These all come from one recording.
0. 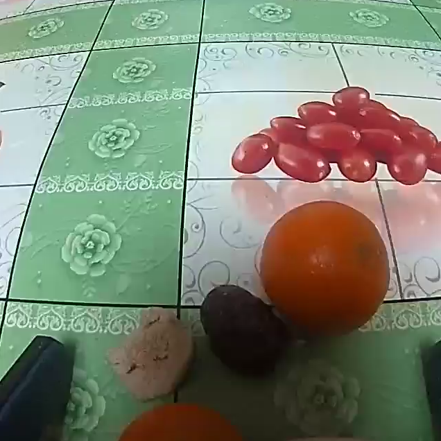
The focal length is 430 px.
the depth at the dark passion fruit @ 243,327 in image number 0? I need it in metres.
0.102 metres
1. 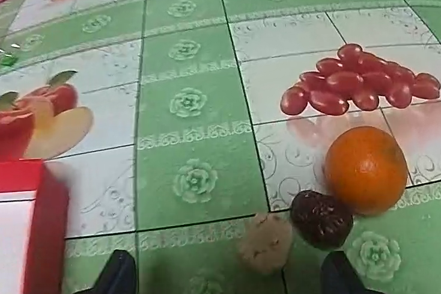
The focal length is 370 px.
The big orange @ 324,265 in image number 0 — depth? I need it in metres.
0.096 metres
